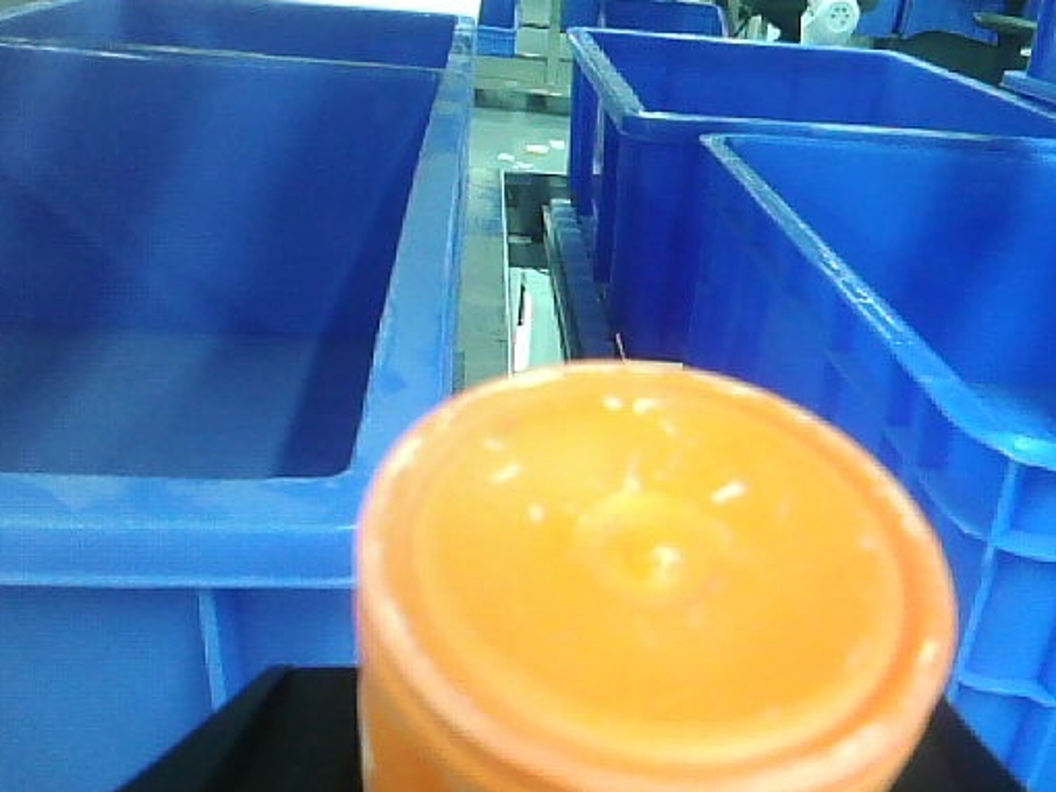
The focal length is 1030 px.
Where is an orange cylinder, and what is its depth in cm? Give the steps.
Location: (652, 585)
Edge pixels: (359, 669), (949, 669)
Size in pixels = 949 - 359 = 590 px
Real size ≈ 4.4 cm
Distance from the camera = focal length * real size / size in pixels = 1030 * 4.4 / 590 = 7.7 cm
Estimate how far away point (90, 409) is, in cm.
56.3
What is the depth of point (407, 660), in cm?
7.3
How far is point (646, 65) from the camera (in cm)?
97.8
